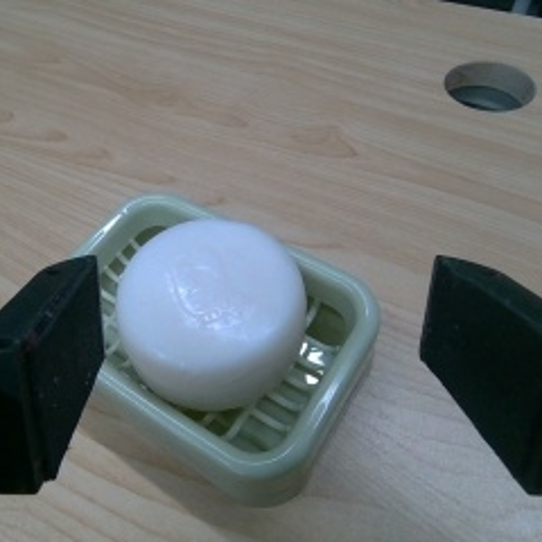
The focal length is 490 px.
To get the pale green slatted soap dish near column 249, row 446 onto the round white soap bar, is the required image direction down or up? Up
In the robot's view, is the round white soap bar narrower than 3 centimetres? No
